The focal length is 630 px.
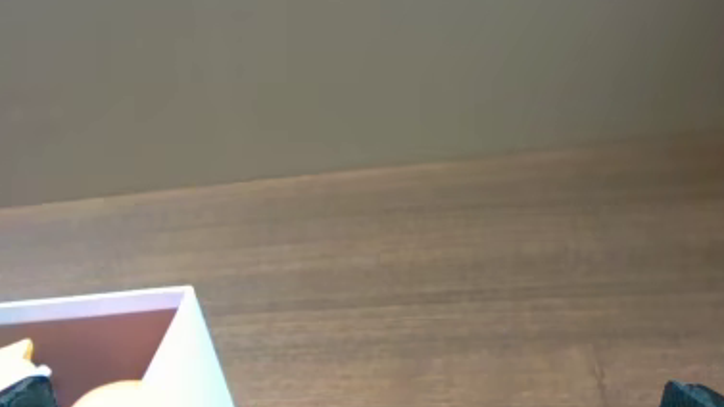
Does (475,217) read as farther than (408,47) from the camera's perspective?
No

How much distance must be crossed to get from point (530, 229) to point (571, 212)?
0.042 metres

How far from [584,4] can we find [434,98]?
16.0 cm

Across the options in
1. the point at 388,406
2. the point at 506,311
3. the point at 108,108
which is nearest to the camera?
the point at 388,406

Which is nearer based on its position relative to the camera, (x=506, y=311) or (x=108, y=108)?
(x=506, y=311)

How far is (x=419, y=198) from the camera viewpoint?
1.867 ft

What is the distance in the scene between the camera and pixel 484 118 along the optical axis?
2.000 ft

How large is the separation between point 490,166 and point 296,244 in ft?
0.685

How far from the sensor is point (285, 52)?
0.595 metres

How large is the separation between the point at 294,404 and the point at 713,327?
250 mm

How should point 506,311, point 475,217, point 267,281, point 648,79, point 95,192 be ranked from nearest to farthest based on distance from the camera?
point 506,311, point 267,281, point 475,217, point 648,79, point 95,192

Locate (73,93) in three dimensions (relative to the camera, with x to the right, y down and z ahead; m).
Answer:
(-0.293, -0.113, 0.635)

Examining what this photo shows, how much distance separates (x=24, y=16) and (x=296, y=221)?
0.335 m

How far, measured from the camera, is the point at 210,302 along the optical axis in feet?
1.560

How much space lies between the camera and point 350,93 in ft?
1.996

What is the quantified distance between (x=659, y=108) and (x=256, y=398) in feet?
1.505

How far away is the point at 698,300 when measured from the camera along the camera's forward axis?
1.272 ft

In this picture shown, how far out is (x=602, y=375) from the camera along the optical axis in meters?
0.348

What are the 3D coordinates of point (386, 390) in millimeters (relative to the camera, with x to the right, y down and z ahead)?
(15, 108, 364)

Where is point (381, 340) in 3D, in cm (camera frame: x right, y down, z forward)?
(1.3, 8.8, 40.5)

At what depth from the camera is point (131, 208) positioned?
65.4 centimetres

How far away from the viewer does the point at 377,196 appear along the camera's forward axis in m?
0.586

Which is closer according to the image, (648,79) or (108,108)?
(648,79)
